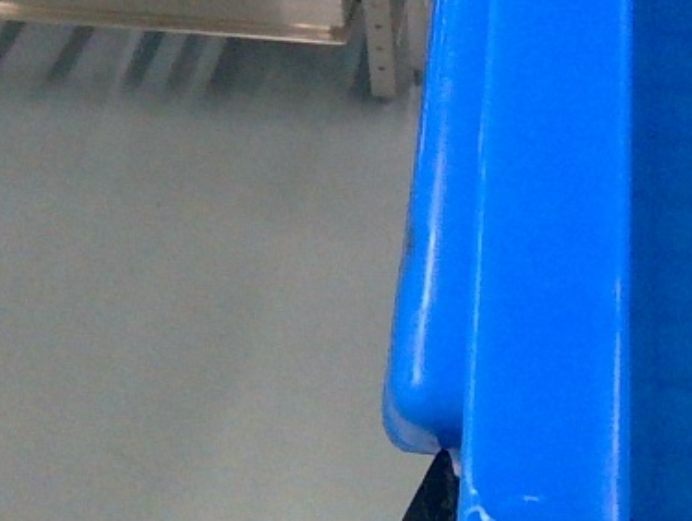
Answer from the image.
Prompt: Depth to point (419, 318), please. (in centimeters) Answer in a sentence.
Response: Looking through the camera, point (419, 318) is about 7.3 centimeters away.

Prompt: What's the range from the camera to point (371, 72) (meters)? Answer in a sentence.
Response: The camera is separated from point (371, 72) by 1.464 meters.

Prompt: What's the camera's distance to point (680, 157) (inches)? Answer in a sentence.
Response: In this image, the depth of point (680, 157) is roughly 9.5 inches.

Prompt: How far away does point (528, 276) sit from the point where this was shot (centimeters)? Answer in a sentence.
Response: The estimated depth of point (528, 276) from the camera is 6.7 centimeters.

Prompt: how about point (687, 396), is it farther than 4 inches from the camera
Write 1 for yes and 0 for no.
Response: 1

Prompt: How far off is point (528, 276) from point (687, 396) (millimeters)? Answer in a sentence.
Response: Measured in 3D, the distance from point (687, 396) to point (528, 276) is 176 millimeters.

